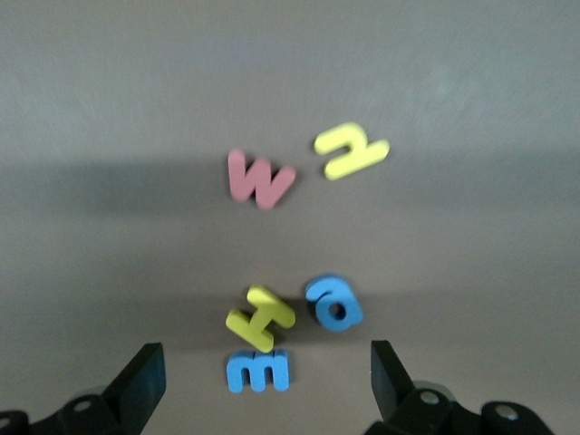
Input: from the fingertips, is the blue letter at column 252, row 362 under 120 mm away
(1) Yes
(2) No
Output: (1) Yes
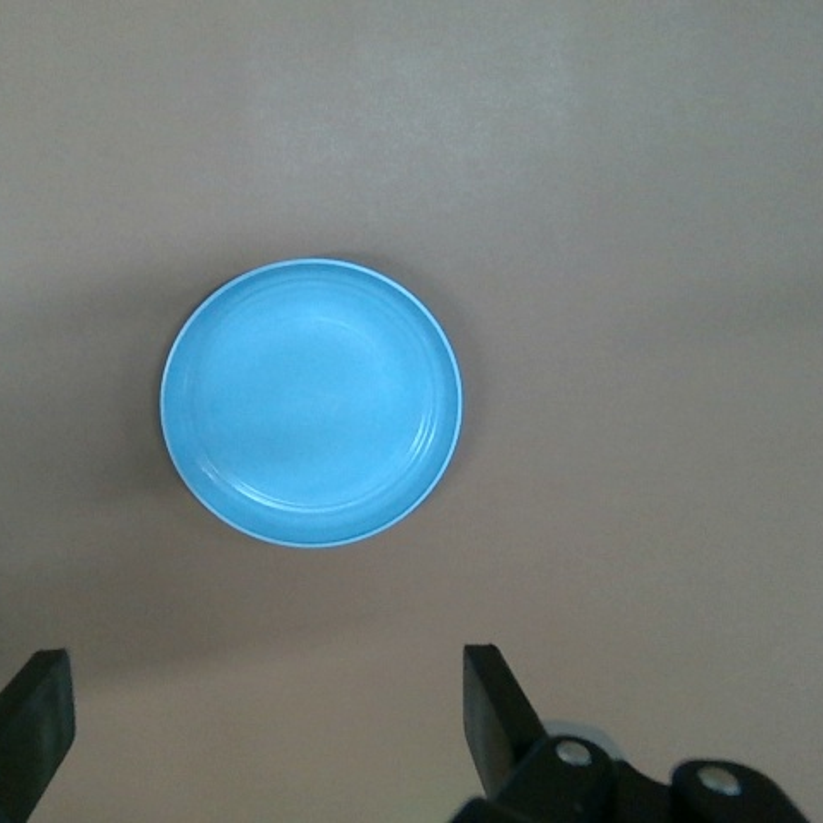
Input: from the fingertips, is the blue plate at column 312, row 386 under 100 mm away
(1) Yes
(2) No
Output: (2) No
